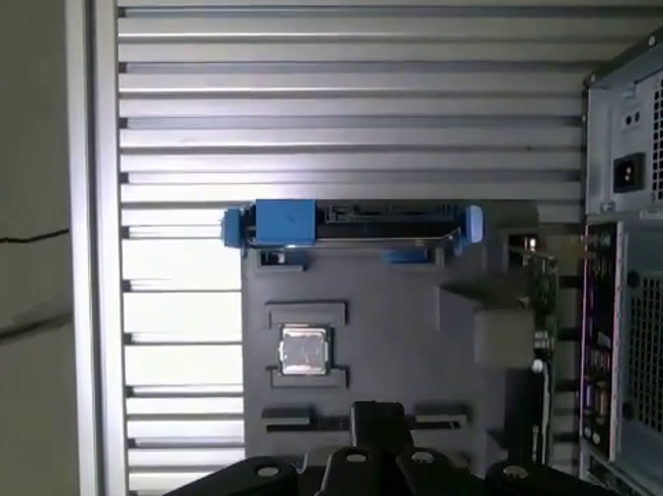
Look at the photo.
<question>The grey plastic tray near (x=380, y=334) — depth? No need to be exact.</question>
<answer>39 centimetres.</answer>
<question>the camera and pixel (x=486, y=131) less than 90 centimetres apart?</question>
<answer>Yes.</answer>
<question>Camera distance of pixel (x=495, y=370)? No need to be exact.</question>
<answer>39 centimetres.</answer>
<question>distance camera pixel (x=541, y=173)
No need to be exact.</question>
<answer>40 centimetres.</answer>
